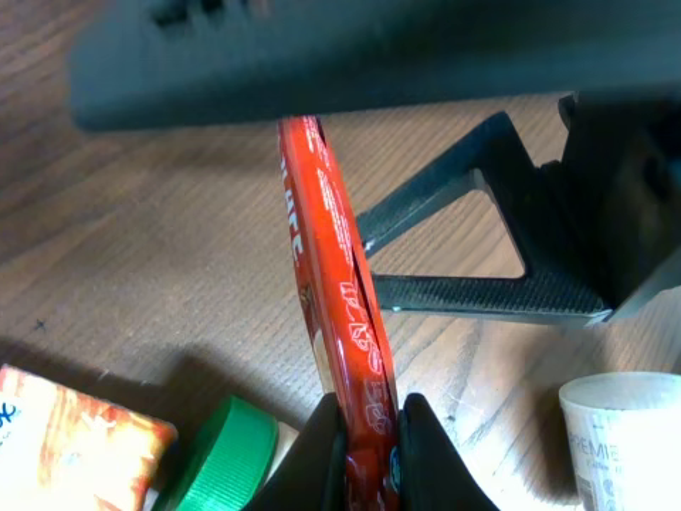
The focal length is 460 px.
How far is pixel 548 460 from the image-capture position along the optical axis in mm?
292

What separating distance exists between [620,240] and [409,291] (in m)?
0.053

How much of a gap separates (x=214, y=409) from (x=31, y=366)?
8.3 cm

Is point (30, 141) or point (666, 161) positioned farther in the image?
point (30, 141)

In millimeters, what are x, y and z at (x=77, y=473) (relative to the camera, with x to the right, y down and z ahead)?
(-101, 84, 181)

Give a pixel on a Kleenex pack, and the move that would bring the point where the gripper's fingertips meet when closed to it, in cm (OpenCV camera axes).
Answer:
(40, 440), offset (-11.9, 3.7, 8.6)

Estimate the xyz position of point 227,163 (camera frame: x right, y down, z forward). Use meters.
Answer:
(-0.060, -0.049, 0.252)

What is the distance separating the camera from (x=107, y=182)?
23.3 centimetres

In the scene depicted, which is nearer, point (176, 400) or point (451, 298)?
point (451, 298)

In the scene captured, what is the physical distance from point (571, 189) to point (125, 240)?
0.659ft

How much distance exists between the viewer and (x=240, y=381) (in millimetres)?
240

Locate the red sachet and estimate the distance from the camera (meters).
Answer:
[335, 284], 0.089 meters

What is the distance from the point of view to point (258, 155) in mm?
258

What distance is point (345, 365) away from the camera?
0.083 meters

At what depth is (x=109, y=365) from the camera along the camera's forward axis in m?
0.223

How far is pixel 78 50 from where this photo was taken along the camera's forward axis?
0.055 metres

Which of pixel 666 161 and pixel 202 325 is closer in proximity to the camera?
pixel 666 161

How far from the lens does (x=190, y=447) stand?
213 mm

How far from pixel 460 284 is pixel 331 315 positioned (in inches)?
1.96
